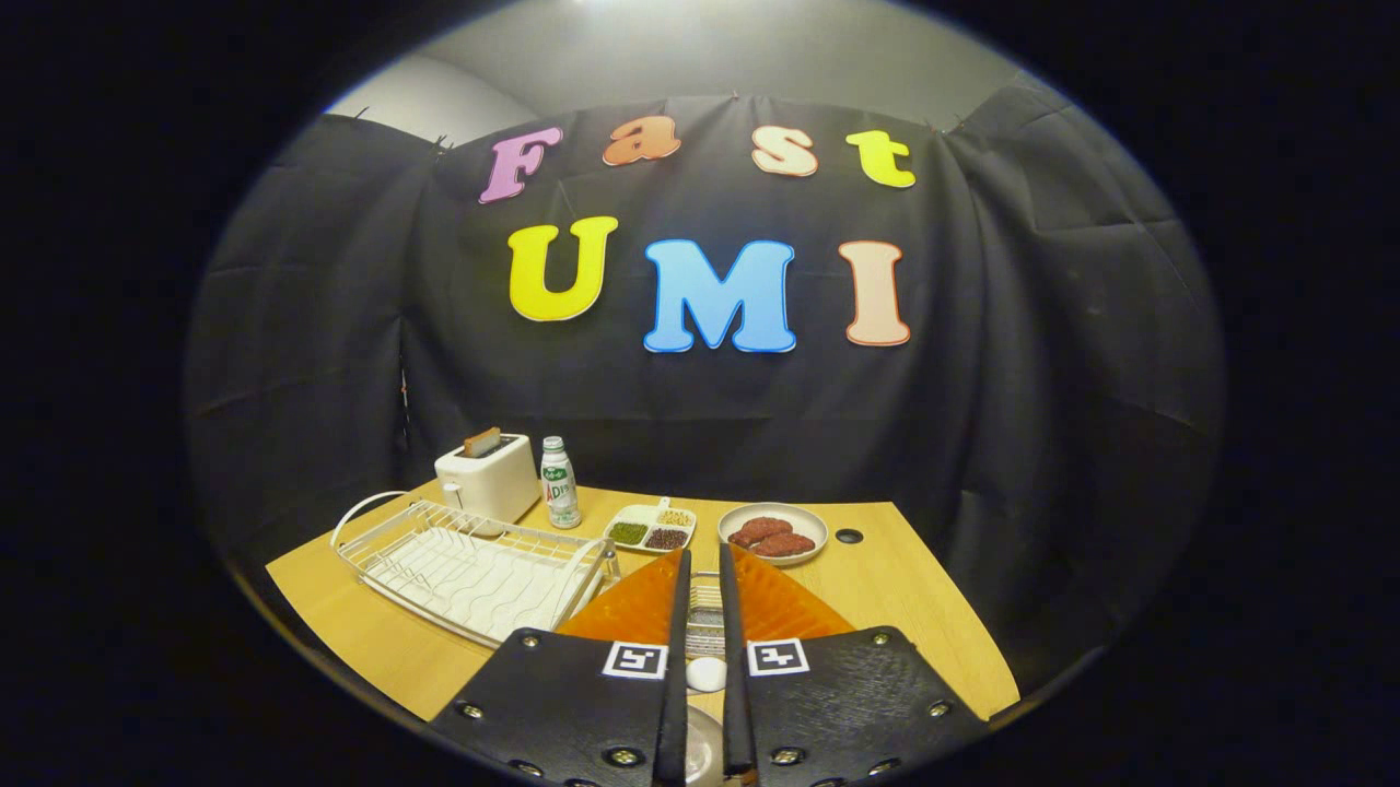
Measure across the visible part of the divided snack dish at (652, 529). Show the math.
Physical span: about 15.7 cm
Opposite edges: (611, 526), (695, 526)
Span in the image = 695 - 611 = 84 px
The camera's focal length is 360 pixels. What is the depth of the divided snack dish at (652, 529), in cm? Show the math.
Distance from the camera = focal length * physical span / span in the image = 360 * 15.7 / 84 = 67.3 cm
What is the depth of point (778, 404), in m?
0.843
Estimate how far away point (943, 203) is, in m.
0.674
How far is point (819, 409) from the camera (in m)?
0.840
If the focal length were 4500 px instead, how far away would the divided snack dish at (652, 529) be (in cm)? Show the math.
Distance from the camera = focal length * physical span / span in the image = 4500 * 15.7 / 84 = 841.1 cm
